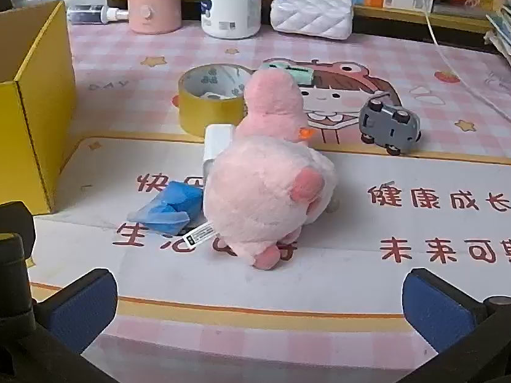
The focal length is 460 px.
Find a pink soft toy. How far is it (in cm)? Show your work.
Location: (267, 186)
Edges: (221, 153), (302, 224)
Span in pixels = √((302 − 221)² + (224 − 153)²) = 108 px
Actual span ≈ 7.1 cm
Distance = focal length × actual span ÷ span in pixels = 460 × 7.1 ÷ 108 = 30.2 cm
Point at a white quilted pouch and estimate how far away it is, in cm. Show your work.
Location: (308, 11)
Edges: (271, 6), (352, 17)
Span in pixels = √((352 − 271)² + (17 − 6)²) = 82 px
Actual span ≈ 12.3 cm
Distance = focal length × actual span ÷ span in pixels = 460 × 12.3 ÷ 82 = 69.0 cm
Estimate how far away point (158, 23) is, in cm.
67.9
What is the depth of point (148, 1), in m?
0.657
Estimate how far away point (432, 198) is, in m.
0.385
